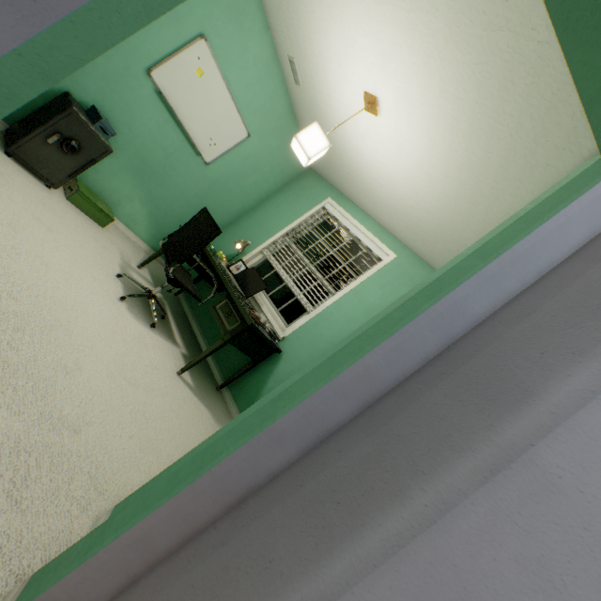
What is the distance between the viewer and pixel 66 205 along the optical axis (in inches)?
104

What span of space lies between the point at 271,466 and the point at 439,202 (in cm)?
230

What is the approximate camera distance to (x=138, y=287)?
2.91 meters

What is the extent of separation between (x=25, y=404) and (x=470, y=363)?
5.17 ft

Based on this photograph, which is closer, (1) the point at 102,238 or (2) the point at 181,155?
(1) the point at 102,238

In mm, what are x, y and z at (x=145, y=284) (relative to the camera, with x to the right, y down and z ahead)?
(-1616, -171, 3125)

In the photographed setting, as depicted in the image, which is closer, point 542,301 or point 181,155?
point 542,301

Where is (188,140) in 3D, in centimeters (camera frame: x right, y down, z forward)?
(-121, -172, 323)

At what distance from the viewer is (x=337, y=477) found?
2.11 ft

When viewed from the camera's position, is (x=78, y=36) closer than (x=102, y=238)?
Yes

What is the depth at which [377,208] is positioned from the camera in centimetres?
332

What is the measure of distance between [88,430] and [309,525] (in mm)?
1262

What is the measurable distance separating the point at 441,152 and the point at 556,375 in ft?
6.27

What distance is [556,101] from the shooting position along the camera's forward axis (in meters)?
1.29

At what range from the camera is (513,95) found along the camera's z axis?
1.42 m

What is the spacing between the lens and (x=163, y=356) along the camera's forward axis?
8.11 ft

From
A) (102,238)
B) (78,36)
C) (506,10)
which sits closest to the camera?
(78,36)

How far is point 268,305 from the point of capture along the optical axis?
3520 millimetres

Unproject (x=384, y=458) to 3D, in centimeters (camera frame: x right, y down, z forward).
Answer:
(17, 32, 61)

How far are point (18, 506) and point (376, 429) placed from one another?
1.15 meters

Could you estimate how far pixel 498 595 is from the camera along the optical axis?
41cm

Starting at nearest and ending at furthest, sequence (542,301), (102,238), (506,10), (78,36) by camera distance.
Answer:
(78,36) → (542,301) → (506,10) → (102,238)

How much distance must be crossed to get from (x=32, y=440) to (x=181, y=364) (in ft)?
5.10
